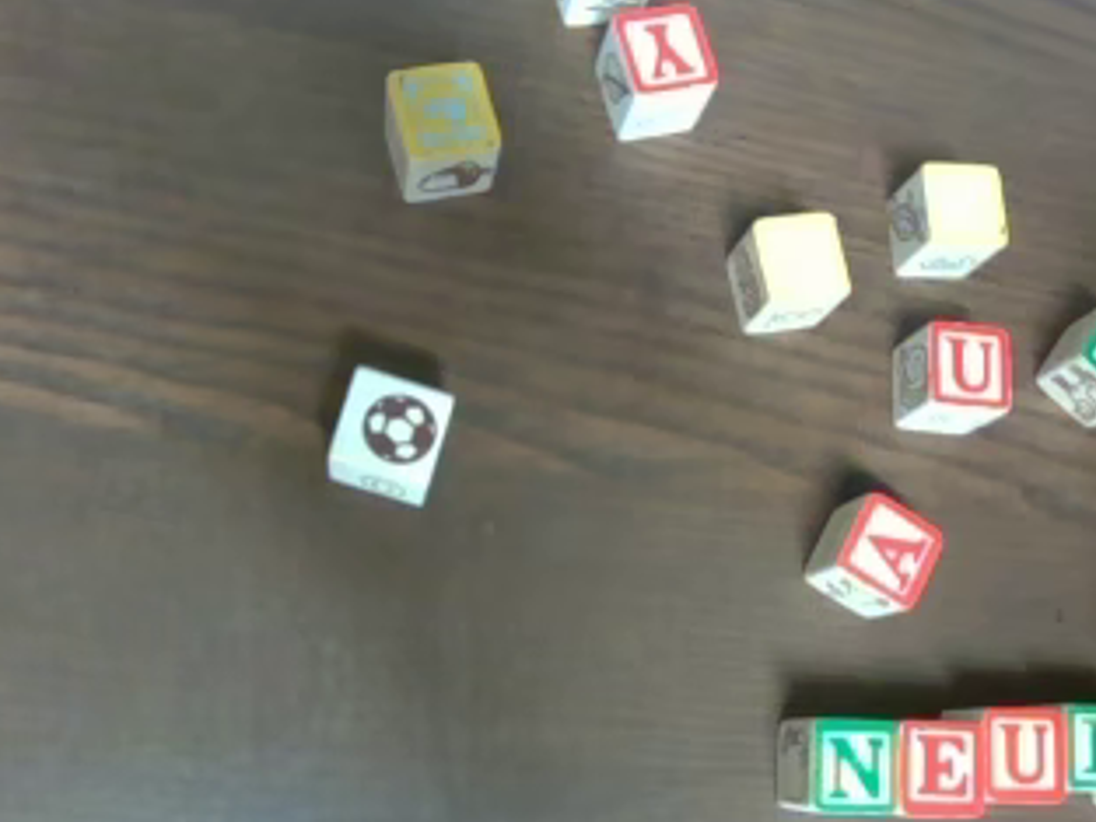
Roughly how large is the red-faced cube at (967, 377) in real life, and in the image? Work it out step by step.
Real size ≈ 3.9 cm
Opposite edges: (894, 377), (1010, 377)
Apparent size = 1010 - 894 = 116 px
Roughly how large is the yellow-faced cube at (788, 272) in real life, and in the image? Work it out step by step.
Real size ≈ 3.7 cm
Opposite edges: (734, 283), (844, 261)
Apparent size = √((844 - 734)² + (283 - 261)²) = 112 px
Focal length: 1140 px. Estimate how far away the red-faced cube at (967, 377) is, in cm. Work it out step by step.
Depth = focal length × real size / apparent size = 1140 × 3.9 / 116 = 38.3 cm
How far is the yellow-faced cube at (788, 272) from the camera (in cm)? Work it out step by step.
Depth = focal length × real size / apparent size = 1140 × 3.7 / 112 = 37.7 cm
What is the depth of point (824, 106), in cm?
42.3
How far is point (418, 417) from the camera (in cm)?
33.8
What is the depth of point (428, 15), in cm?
38.9
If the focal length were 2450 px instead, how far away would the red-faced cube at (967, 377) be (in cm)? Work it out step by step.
Depth = focal length × real size / apparent size = 2450 × 3.9 / 116 = 82.4 cm
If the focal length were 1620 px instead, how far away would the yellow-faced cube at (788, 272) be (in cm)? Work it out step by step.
Depth = focal length × real size / apparent size = 1620 × 3.7 / 112 = 53.5 cm
